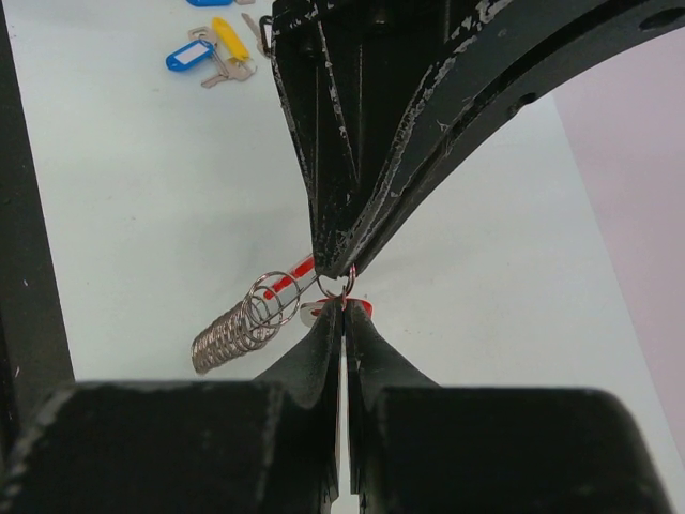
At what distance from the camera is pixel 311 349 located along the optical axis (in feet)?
0.318

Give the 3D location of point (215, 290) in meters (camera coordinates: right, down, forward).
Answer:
(-0.109, 0.026, 0.345)

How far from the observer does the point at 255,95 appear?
1.329 feet

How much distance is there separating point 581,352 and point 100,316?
545 millimetres

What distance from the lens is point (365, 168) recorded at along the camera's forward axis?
0.117 metres

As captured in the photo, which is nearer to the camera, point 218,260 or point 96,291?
point 96,291

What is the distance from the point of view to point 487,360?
1.518 ft

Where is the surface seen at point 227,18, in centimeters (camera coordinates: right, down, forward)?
(-11.9, -23.8, 41.0)

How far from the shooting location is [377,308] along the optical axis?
0.412m

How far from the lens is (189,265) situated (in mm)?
340

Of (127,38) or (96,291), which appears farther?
(127,38)

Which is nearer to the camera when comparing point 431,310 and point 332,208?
point 332,208

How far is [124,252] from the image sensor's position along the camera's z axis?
1.050ft

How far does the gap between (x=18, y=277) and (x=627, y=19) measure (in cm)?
35.8

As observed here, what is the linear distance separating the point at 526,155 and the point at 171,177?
0.471 meters

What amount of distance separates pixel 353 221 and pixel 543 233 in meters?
0.508

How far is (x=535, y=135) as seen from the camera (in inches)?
24.00

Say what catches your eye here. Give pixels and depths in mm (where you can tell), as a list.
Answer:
- blue key (187, 56): 373 mm
- grey coiled strip (227, 331)
- red band (290, 281)
- yellow key (230, 36): 400 mm
